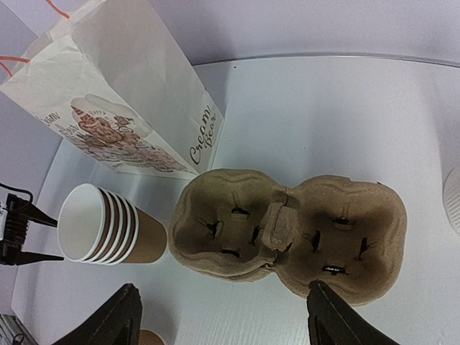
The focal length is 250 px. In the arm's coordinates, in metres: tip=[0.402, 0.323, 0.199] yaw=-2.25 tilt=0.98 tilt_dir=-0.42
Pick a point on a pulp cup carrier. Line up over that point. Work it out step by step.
Pulp cup carrier: pixel (287, 241)
Going straight down, the gripper lands at: (288, 289)
Offset right in the image ~ 0.016 m
Offset up in the image ~ 0.041 m
Image right, in the arm's axes = (cos(yaw), sin(yaw)) = (cos(-2.25), sin(-2.25)) = (-0.628, -0.778)
Image up, in the arm's axes = (-sin(yaw), cos(yaw)) = (0.778, -0.628)
Move = offset right * image right + offset up * image up = 0.016 * (-0.628, -0.778) + 0.041 * (0.778, -0.628) = (0.022, -0.038) m
Target = tip + move = (0.402, 0.323) + (0.022, -0.038) = (0.424, 0.285) m
Length of the move = sqrt(0.022**2 + (-0.038)**2) = 0.044 m
Lined up before the move (within 0.02 m)? 0.044 >= 0.02, so no
